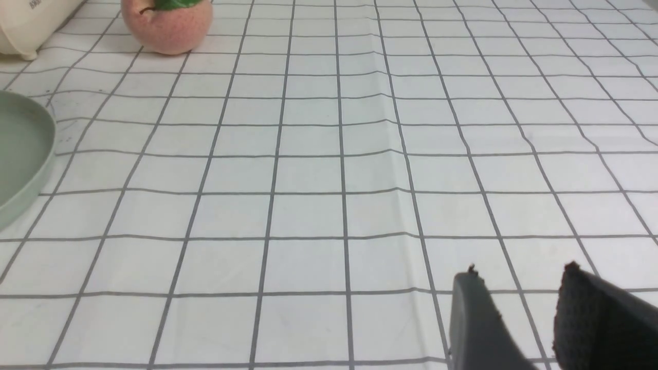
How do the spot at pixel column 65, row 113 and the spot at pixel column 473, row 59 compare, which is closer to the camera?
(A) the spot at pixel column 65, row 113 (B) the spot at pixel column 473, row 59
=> A
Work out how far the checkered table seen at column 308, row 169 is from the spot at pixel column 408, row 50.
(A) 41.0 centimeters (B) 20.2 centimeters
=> B
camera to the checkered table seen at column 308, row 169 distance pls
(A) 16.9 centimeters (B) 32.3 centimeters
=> B
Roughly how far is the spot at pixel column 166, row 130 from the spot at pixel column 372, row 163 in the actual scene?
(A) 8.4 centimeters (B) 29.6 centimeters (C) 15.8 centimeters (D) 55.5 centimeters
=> C
